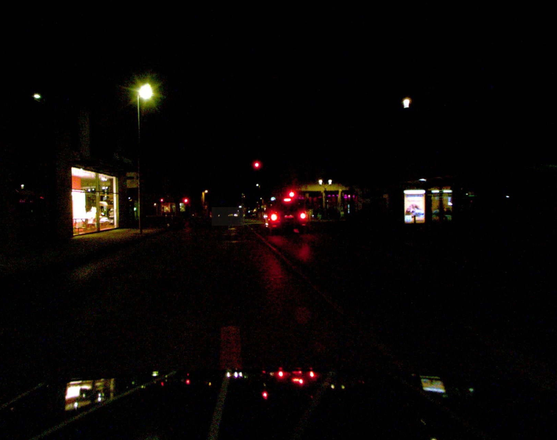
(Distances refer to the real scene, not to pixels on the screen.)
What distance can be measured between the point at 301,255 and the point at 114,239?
32.0 ft

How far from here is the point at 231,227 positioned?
24.1 m

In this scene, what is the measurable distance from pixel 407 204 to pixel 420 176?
22.2m

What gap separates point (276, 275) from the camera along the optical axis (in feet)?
24.7

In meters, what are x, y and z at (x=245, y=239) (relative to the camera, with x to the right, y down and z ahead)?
(-1.78, 0.98, 15.96)

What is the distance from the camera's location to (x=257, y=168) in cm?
3400

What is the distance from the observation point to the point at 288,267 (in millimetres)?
8415

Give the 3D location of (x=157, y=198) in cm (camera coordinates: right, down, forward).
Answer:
(-2081, -369, 5046)

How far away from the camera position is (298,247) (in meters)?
12.6

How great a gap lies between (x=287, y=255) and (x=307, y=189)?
1163 inches

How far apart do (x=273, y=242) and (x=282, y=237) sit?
224 centimetres

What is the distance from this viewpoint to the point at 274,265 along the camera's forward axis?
8.86 meters

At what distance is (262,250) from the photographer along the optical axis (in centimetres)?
1181

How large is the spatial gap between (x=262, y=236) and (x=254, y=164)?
716 inches

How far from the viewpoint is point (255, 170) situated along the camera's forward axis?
111 ft

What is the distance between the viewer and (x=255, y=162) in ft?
111

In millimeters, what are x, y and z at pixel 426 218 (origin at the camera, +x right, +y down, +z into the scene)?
(8188, -83, 19291)
